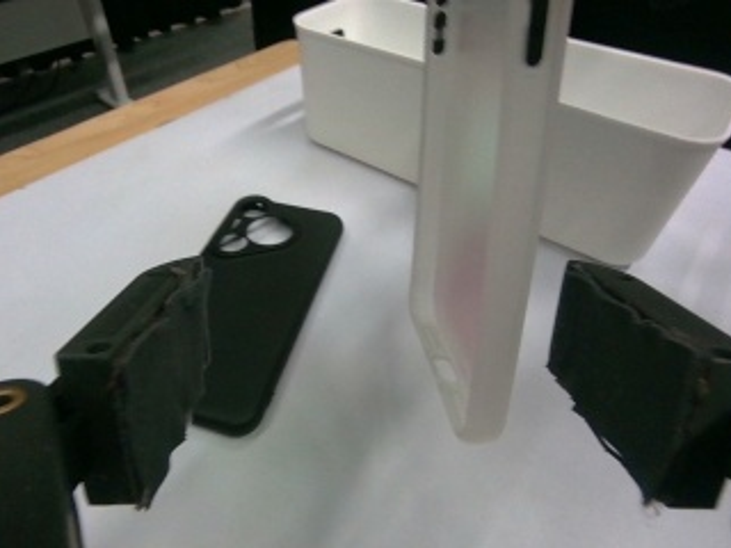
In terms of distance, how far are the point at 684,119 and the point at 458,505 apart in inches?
11.33

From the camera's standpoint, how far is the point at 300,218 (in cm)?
32.4

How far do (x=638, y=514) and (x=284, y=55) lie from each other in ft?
1.83

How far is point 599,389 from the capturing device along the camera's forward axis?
90 mm

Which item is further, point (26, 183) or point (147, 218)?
point (26, 183)

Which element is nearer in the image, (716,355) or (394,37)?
(716,355)

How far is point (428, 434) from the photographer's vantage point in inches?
9.13

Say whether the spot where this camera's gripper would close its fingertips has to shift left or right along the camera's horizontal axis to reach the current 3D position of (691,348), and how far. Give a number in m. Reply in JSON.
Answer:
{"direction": "right", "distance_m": 0.042}

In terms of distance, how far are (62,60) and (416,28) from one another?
2.07 metres

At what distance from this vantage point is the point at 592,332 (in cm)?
9.1

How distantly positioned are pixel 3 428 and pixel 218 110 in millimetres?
433

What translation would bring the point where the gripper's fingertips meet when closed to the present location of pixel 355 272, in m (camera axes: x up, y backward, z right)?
(0.008, -0.192, -0.009)

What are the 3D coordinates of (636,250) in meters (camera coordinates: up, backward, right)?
(0.014, -0.306, 0.162)

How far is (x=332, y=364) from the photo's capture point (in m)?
0.26

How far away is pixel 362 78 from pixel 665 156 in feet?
0.61

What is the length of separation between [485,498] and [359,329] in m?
0.10

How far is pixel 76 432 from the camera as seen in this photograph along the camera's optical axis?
63mm

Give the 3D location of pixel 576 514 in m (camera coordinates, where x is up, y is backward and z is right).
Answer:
(-0.101, -0.211, 0.088)

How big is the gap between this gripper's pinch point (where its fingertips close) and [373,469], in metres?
0.13

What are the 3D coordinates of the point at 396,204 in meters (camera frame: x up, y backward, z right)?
(0.050, -0.357, 0.021)

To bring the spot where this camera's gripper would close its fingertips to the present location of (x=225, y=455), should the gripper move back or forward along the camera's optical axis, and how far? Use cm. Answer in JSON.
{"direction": "forward", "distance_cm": 10.4}

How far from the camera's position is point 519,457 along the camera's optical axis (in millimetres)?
227

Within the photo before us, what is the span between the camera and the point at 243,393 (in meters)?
0.23

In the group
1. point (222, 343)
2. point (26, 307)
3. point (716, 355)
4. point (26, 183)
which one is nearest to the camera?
point (716, 355)

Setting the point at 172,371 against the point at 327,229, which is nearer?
the point at 172,371

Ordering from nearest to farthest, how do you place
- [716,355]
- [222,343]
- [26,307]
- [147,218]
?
[716,355], [222,343], [26,307], [147,218]

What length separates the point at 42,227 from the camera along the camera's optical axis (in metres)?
0.32
